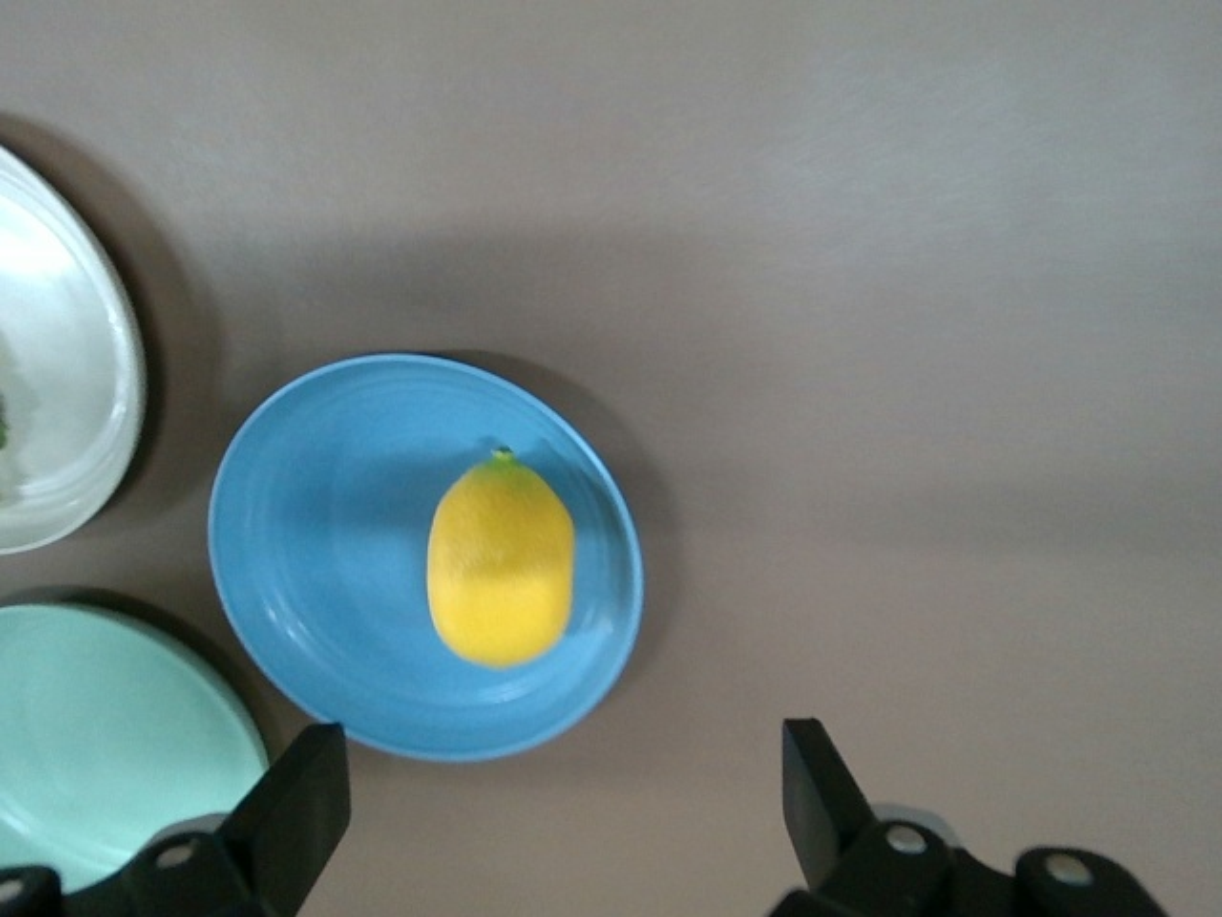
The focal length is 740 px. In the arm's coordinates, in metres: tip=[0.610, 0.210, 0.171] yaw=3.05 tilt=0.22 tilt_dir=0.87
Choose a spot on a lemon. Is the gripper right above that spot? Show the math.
Lemon: at (503, 539)
Spot straight below the gripper: (638, 475)
Error right in the picture: about -0.047 m
Error up in the picture: about -0.006 m
Picture right, in the arm's axes = (cos(yaw), sin(yaw)) = (cos(3.05), sin(3.05)) = (-0.996, 0.091)
Picture up, in the arm's axes = (-sin(yaw), cos(yaw)) = (-0.091, -0.996)
Move = error right * picture right + error up * picture up = -0.047 * (-0.996, 0.091) + (-0.006) * (-0.091, -0.996) = (0.047, 0.002) m
Target = tip + move = (0.610, 0.210) + (0.047, 0.002) = (0.657, 0.212) m
Length of the move = sqrt(0.047^2 + 0.002^2) = 0.047 m
Lined up (within 0.02 m)? 0.047 >= 0.02, so no
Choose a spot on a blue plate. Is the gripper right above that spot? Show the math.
Blue plate: at (333, 478)
Spot straight below the gripper: (638, 475)
Error right in the picture: about -0.144 m
Error up in the picture: about -0.003 m
Picture right, in the arm's axes = (cos(yaw), sin(yaw)) = (cos(3.05), sin(3.05)) = (-0.996, 0.091)
Picture up, in the arm's axes = (-sin(yaw), cos(yaw)) = (-0.091, -0.996)
Move = error right * picture right + error up * picture up = -0.144 * (-0.996, 0.091) + (-0.003) * (-0.091, -0.996) = (0.144, -0.010) m
Target = tip + move = (0.610, 0.210) + (0.144, -0.010) = (0.754, 0.200) m
Length of the move = sqrt(0.144^2 + (-0.010)^2) = 0.144 m
Lined up (within 0.02 m)? 0.144 >= 0.02, so no
